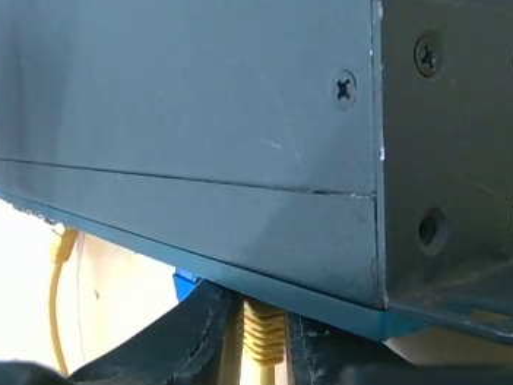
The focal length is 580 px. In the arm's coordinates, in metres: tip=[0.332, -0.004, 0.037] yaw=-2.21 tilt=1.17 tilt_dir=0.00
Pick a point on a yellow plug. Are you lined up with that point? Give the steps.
Yellow plug: at (262, 343)
Where the gripper would land if it went straight down: (266, 263)
Gap right in the picture: about 0.007 m
Gap up in the picture: about -0.018 m
Picture right, in the arm's axes = (cos(yaw), sin(yaw)) = (cos(-2.21), sin(-2.21)) = (-0.597, -0.803)
Picture up, in the arm's axes = (-sin(yaw), cos(yaw)) = (0.803, -0.597)
Move = gap right * picture right + gap up * picture up = 0.007 * (-0.597, -0.803) + (-0.018) * (0.803, -0.597) = (-0.019, 0.005) m
New position = tip + move = (0.332, -0.004) + (-0.019, 0.005) = (0.313, 0.001) m
Distance to move = sqrt((-0.019)^2 + 0.005^2) = 0.01965 m
Lined up (within 0.02 m)? 0.01965 < 0.02, so yes
